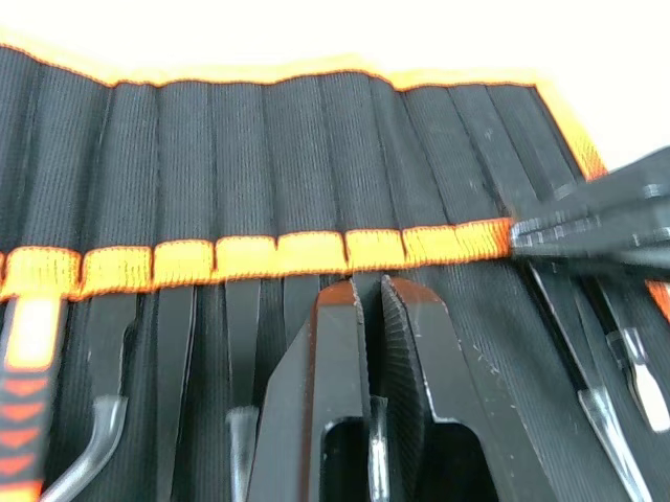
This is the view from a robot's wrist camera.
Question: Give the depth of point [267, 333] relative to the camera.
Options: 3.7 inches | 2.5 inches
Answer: 3.7 inches

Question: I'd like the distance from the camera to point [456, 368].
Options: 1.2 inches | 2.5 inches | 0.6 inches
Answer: 2.5 inches

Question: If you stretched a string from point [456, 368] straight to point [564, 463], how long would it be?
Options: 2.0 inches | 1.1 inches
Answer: 2.0 inches

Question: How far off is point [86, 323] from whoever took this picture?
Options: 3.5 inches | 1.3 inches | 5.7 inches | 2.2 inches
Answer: 3.5 inches

